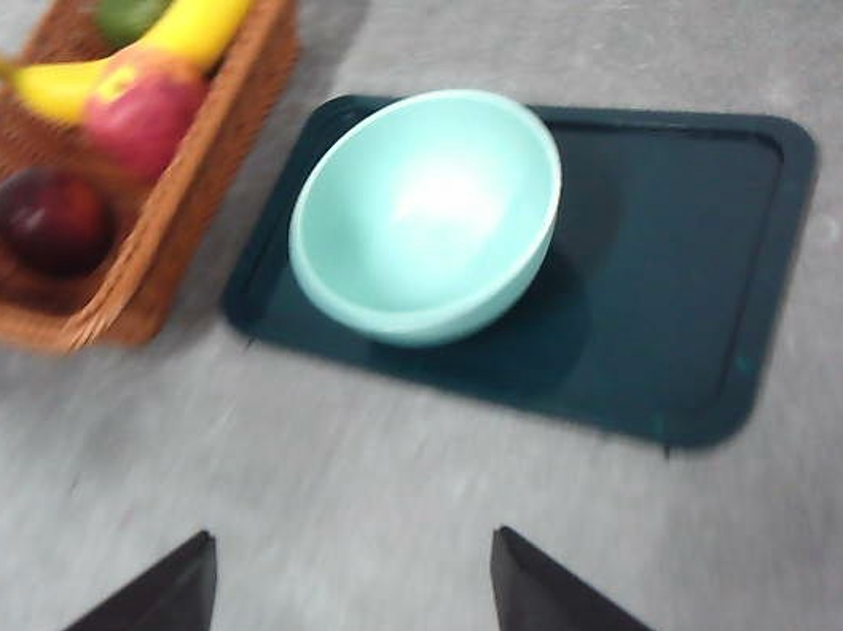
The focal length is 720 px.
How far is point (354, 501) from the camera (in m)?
0.337
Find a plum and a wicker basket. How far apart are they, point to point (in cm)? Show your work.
Plum: pixel (56, 222), depth ~ 42.1 cm
Wicker basket: pixel (156, 238), depth ~ 37.6 cm
Difference across the image ~ 7.3 cm
Depth difference = 42.1 - 37.6 = 4.5 cm
Total distance = sqrt(difference across the image**2 + depth difference**2) = sqrt(7.3**2 + 4.5**2) = 8.6 cm
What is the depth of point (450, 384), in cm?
33.9
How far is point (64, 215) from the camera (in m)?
0.423
